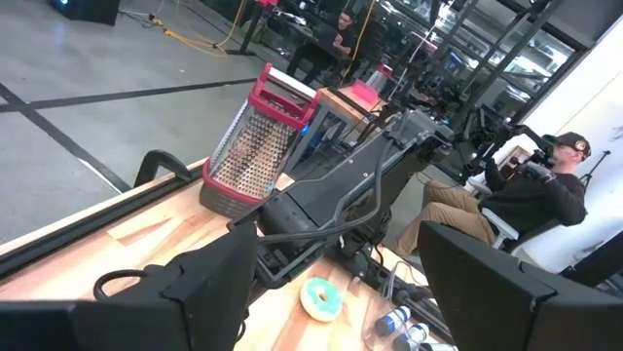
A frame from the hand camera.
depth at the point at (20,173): 57.6 in
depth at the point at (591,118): 139.9 in
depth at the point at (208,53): 160.9 in
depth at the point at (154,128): 88.5 in
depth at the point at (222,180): 24.1 in
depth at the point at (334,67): 162.7 in
